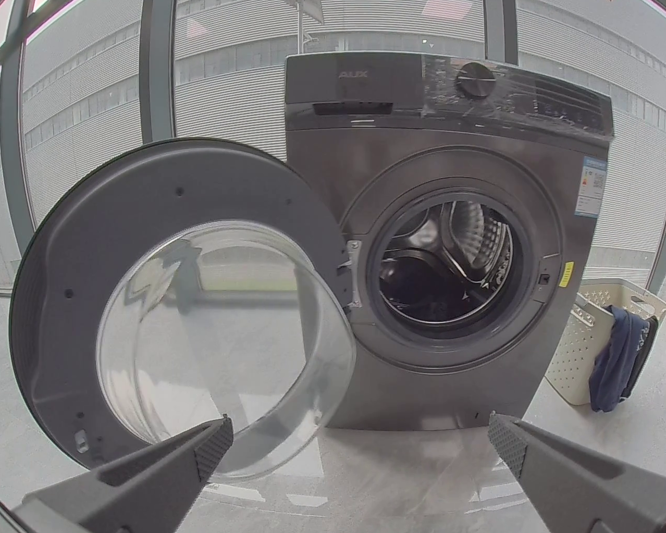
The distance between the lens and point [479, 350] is 51.8 cm.
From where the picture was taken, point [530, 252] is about 42.7 cm away.
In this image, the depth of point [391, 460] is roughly 56.8 cm.
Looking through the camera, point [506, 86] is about 32.9 cm away.
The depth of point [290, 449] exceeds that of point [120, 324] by 7.9 cm.
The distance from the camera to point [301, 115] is 39.4 cm.
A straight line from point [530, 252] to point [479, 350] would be 23.4 cm long.
